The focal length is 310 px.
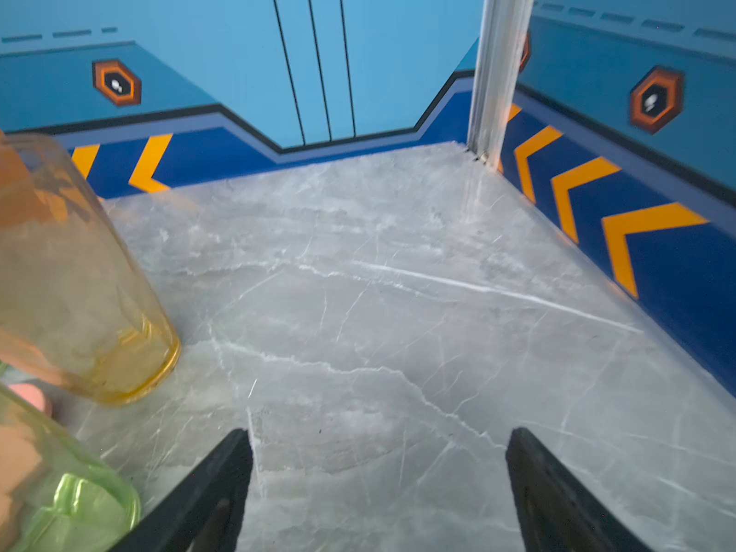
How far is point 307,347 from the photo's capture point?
0.23 meters

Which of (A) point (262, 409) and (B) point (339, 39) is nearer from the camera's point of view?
(A) point (262, 409)

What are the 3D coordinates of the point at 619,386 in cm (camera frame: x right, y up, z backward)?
(16.3, -6.6, -19.2)

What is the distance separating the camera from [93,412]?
0.22 meters

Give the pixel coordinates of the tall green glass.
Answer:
[25, 453]

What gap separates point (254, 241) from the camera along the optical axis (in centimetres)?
32.4

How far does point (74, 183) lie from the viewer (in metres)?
0.15

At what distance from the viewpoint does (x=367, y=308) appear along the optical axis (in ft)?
0.83

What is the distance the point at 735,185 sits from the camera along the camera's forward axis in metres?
0.20

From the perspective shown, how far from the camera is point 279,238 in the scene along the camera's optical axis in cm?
32.4

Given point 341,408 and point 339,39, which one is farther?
point 339,39

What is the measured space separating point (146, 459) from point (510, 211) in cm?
35.4

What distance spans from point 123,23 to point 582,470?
20.74 inches

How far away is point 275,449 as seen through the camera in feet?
0.62

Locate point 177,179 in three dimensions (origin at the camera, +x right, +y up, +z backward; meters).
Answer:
(-0.258, 0.123, -0.435)

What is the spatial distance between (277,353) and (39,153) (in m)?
0.16

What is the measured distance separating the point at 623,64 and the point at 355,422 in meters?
0.35

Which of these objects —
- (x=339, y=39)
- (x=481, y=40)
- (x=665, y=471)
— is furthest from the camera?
(x=481, y=40)
